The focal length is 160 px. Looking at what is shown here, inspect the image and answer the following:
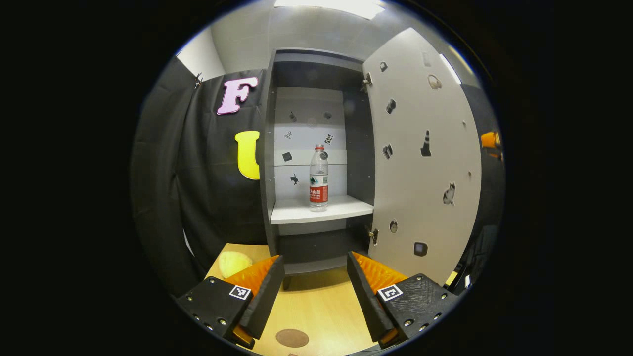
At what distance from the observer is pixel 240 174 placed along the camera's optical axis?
0.829m

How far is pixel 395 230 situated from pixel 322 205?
9.78 inches

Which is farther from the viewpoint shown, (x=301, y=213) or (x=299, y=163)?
(x=299, y=163)

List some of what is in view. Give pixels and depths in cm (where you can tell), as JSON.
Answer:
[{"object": "door", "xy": [425, 162], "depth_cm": 30.1}, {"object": "table", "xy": [316, 309]}, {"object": "cabinet", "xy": [269, 148]}, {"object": "coaster", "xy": [292, 337]}, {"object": "bottle", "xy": [319, 178], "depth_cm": 47.9}]

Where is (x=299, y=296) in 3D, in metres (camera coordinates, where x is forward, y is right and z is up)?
(0.445, -0.062, -0.506)

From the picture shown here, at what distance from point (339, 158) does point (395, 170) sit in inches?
15.10

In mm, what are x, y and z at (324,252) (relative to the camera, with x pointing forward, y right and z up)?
(562, 36, -323)

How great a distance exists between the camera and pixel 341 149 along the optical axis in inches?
29.98

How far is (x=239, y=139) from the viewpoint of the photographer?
801 mm

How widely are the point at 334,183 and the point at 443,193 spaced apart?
0.547 metres

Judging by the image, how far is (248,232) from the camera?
0.872 metres

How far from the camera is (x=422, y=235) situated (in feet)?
0.992

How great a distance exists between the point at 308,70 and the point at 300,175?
1.766ft

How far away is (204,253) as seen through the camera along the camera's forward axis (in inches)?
31.63

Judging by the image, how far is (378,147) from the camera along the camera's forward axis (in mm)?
483

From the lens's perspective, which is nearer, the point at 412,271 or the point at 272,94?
the point at 412,271

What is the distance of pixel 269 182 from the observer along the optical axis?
1.572ft

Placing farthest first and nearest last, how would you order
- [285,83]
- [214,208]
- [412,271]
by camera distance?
[214,208] > [285,83] > [412,271]
